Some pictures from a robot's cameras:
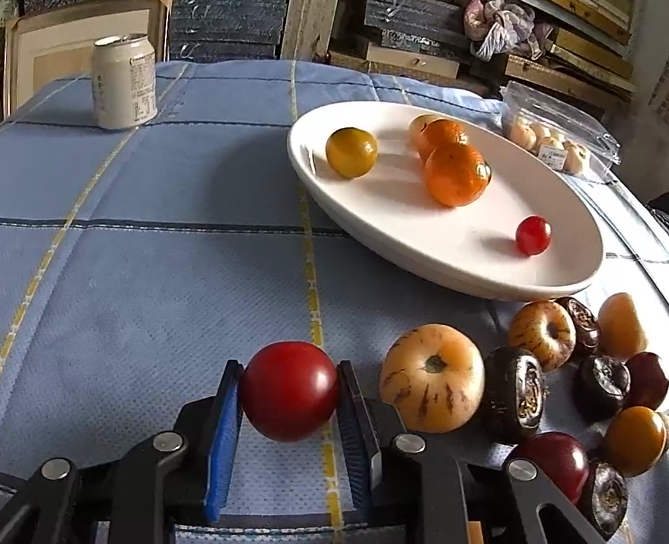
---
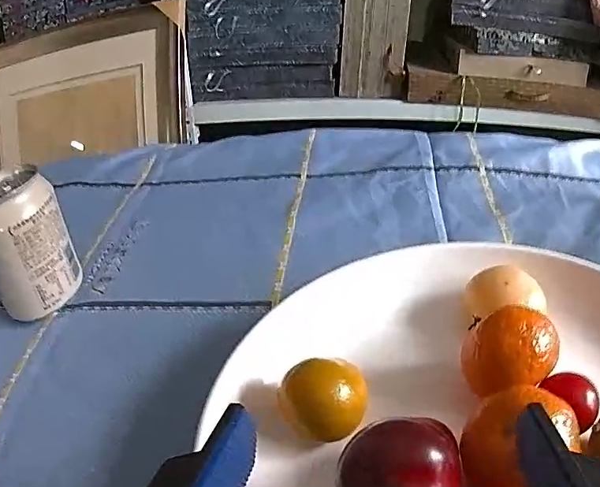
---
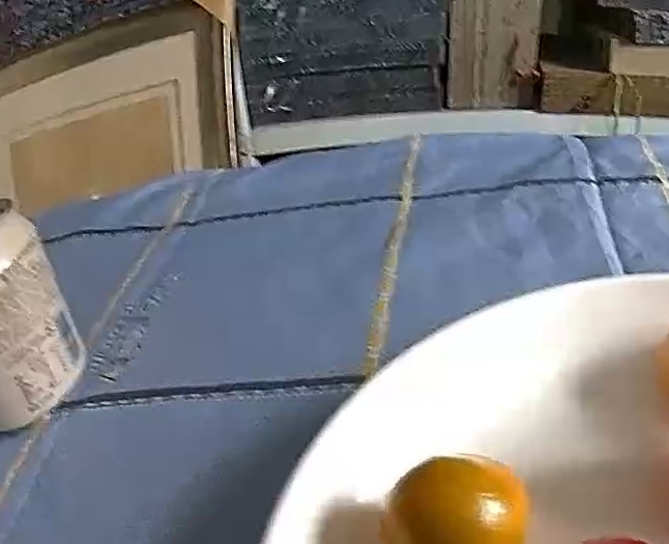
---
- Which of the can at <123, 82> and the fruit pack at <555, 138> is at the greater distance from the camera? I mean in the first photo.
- the fruit pack
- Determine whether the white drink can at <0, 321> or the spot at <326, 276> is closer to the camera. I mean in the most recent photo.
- the white drink can at <0, 321>
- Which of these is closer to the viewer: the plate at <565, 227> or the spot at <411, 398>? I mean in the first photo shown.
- the spot at <411, 398>
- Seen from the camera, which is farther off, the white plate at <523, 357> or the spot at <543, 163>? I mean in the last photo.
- the spot at <543, 163>
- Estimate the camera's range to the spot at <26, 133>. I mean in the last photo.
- 1186 millimetres
